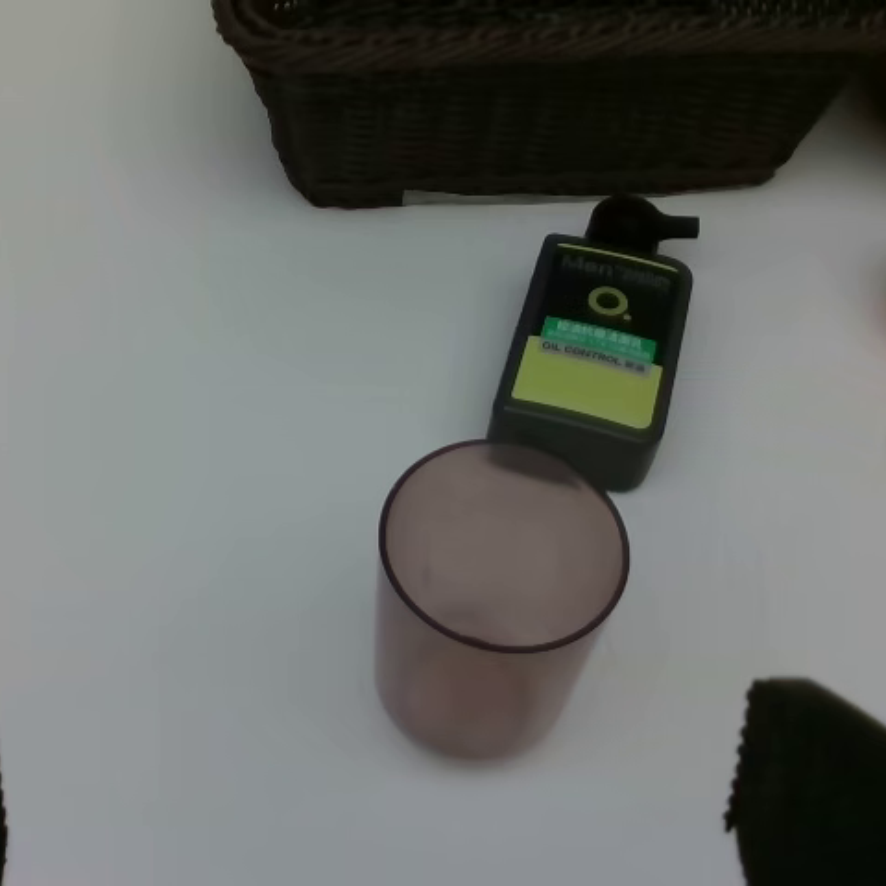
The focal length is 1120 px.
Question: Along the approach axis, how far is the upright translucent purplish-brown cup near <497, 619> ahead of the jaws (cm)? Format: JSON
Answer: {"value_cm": 23.4}

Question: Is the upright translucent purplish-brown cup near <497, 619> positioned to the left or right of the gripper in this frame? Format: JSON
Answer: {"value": "right"}

